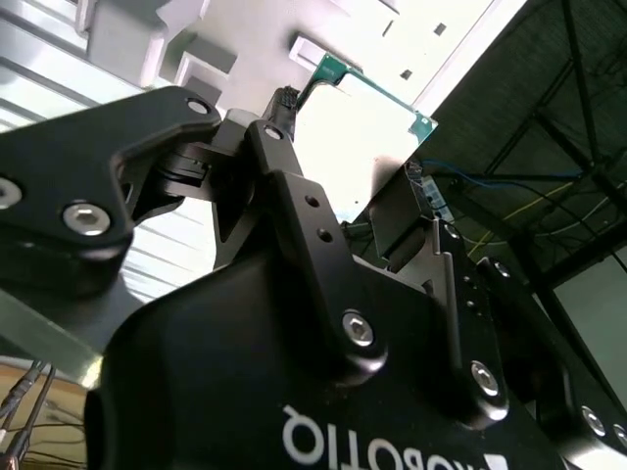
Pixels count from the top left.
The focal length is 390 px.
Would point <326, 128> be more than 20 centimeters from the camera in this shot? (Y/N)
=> N
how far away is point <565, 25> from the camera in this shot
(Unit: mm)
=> 954 millimeters
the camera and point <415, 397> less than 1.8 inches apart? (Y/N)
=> N
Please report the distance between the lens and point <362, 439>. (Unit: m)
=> 0.063 meters
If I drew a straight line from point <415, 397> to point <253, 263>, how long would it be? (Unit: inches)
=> 1.6 inches
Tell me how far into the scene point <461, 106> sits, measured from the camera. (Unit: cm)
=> 115.9 centimeters
